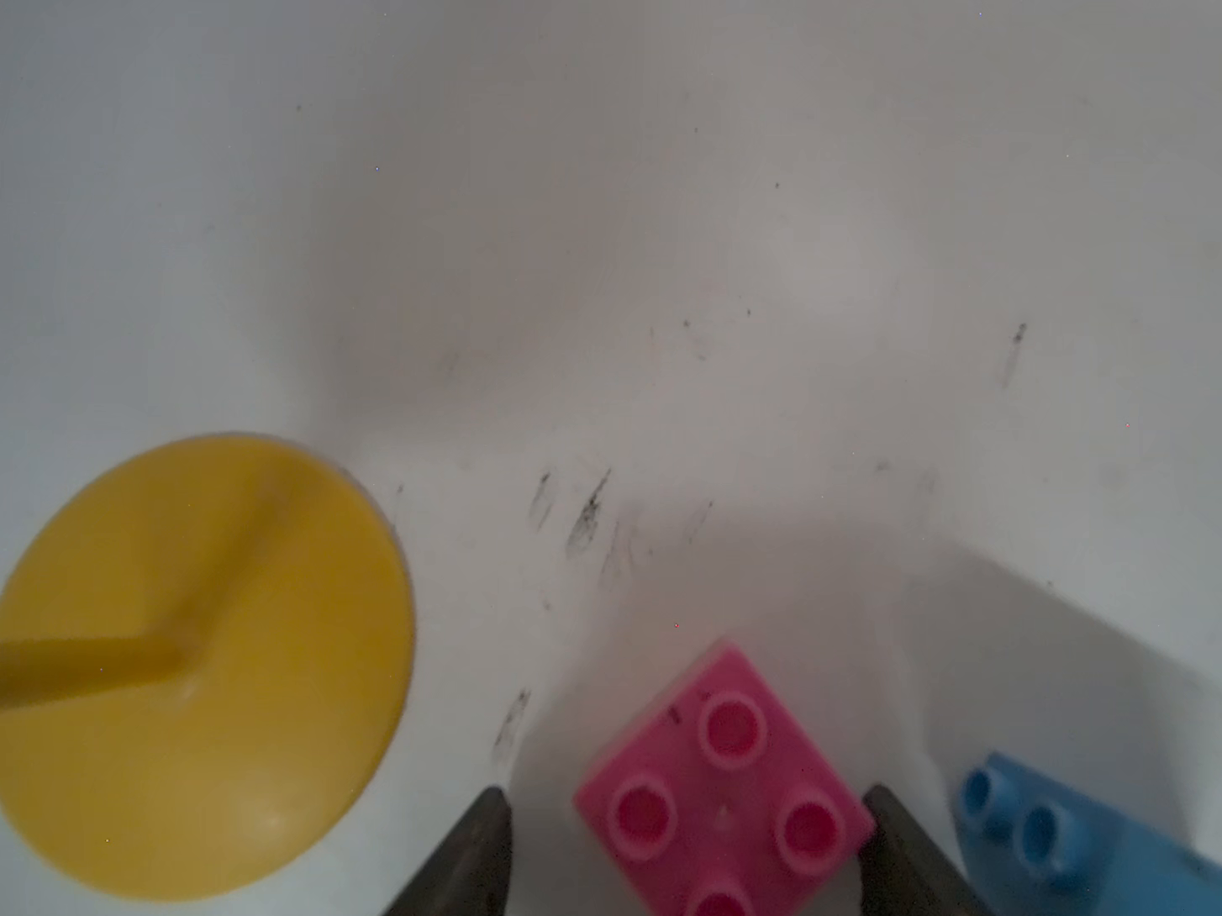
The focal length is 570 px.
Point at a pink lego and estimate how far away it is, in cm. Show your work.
Pixel: (727, 821)
Edges: (631, 884), (811, 742)
Apparent span = sqrt((811 - 631)**2 + (884 - 742)**2) = 229 px
Physical span ~ 3.2 cm
Depth = focal length * physical span / apparent span = 570 * 3.2 / 229 = 8.0 cm
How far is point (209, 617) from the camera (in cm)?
9.9
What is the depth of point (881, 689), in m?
0.102
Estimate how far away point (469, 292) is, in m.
0.113
